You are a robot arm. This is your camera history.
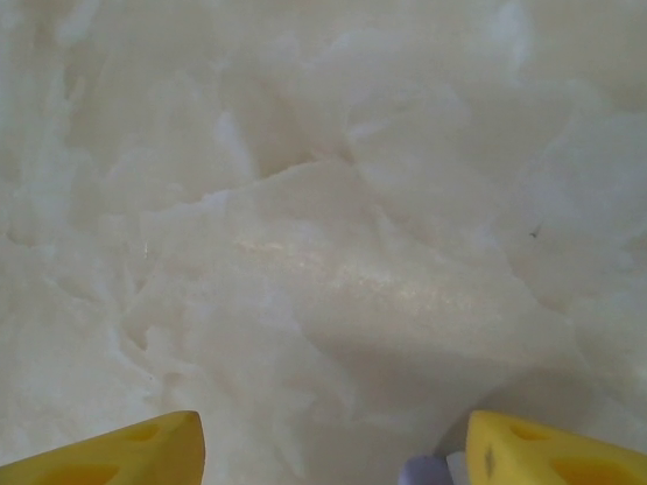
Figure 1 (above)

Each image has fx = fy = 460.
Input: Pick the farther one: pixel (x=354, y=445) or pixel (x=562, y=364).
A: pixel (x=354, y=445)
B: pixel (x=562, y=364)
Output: A
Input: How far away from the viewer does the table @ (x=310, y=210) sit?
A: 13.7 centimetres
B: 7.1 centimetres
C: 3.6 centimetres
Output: A
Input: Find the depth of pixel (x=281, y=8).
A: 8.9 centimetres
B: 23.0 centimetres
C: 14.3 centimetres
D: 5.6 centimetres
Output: C
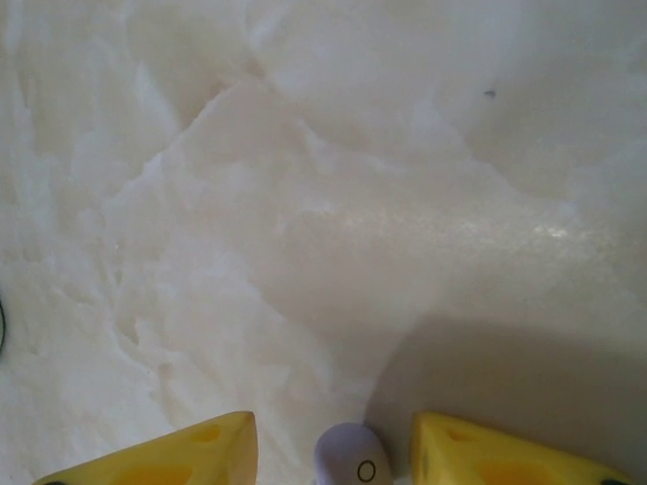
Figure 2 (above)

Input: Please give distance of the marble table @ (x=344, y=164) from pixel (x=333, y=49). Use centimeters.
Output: 2.3 centimetres
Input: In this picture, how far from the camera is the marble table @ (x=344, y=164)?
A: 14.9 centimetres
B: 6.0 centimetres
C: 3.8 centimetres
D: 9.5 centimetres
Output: D
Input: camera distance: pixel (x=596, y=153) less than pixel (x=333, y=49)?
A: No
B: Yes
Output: B
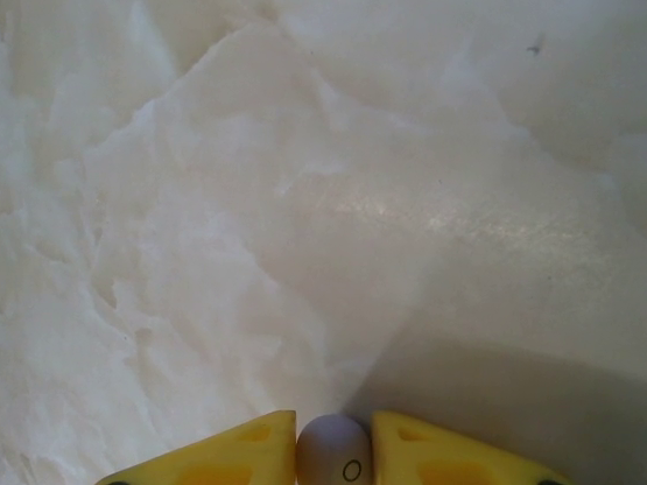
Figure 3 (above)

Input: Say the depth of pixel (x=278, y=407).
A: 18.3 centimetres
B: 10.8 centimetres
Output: B
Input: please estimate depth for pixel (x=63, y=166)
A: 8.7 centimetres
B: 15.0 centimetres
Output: B
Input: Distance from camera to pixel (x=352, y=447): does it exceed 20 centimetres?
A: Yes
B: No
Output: B
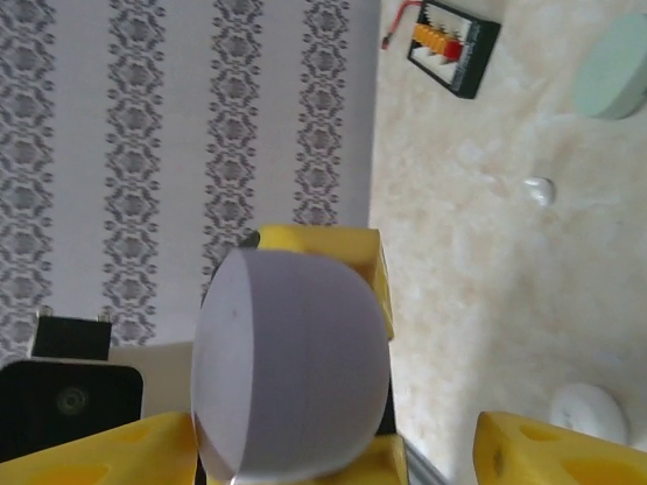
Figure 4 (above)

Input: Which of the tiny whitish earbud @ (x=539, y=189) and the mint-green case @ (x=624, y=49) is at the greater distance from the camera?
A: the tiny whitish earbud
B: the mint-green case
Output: A
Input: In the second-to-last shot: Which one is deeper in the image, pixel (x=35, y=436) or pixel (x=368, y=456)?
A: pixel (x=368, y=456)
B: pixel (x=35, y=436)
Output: B
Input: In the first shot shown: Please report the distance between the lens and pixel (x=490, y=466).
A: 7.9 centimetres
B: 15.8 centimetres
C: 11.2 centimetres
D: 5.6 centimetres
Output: A
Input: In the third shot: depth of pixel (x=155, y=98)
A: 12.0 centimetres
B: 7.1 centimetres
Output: A
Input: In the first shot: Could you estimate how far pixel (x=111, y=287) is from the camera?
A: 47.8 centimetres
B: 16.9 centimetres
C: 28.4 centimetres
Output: B
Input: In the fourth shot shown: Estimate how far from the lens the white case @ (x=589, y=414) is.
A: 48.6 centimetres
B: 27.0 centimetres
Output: B
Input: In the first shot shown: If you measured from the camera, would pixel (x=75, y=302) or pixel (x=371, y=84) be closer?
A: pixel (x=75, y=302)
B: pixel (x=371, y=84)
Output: B
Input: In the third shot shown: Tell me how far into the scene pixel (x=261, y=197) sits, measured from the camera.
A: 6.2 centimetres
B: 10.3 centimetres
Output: B
